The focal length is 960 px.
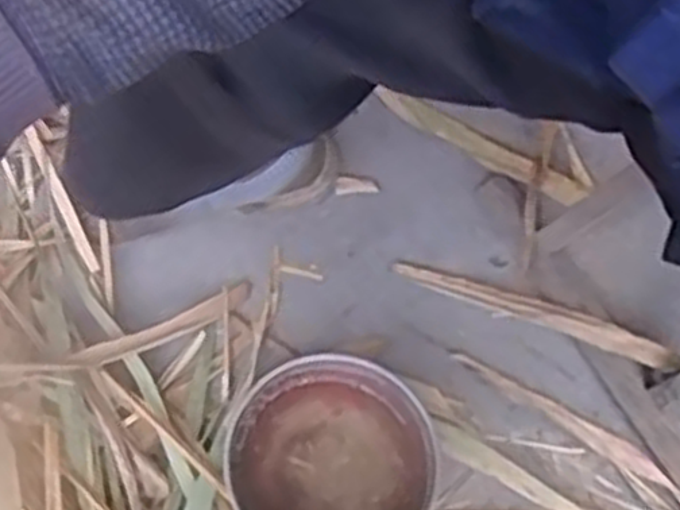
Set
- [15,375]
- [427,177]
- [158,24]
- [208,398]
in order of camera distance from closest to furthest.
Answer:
[158,24]
[15,375]
[208,398]
[427,177]

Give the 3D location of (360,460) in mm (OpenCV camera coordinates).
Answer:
(15, 165, 788)

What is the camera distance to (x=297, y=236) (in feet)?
2.850

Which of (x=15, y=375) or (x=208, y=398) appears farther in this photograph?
(x=208, y=398)

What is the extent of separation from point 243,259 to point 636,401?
347 mm

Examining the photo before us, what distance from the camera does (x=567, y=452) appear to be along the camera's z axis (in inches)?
32.78

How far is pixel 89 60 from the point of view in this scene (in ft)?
1.096

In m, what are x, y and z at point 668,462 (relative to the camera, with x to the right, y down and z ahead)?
(0.263, 0.168, 0.832)

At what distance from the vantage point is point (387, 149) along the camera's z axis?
90.1 centimetres

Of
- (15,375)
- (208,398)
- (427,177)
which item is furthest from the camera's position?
(427,177)

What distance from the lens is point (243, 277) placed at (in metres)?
0.846

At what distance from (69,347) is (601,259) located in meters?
0.461

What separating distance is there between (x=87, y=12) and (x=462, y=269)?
0.591m

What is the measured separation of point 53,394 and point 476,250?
388mm

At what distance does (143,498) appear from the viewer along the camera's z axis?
29.95 inches

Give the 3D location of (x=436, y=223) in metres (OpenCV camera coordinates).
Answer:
(0.084, -0.029, 0.886)

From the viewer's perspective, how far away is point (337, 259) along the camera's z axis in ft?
2.850

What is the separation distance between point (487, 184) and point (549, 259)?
86mm

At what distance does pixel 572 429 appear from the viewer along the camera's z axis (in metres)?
0.836

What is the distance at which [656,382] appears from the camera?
82.1cm

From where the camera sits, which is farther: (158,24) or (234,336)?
(234,336)

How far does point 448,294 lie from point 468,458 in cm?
14.0
